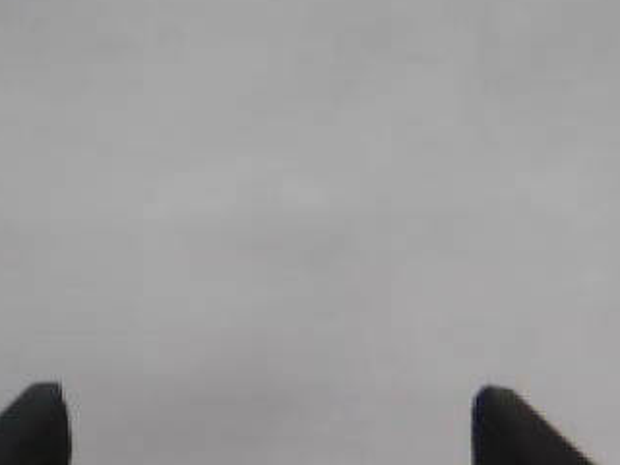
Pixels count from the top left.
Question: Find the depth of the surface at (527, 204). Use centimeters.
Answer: 38.5 centimetres.

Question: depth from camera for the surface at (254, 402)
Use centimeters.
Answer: 34.6 centimetres.

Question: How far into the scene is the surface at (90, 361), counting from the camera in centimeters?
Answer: 35.7 centimetres.

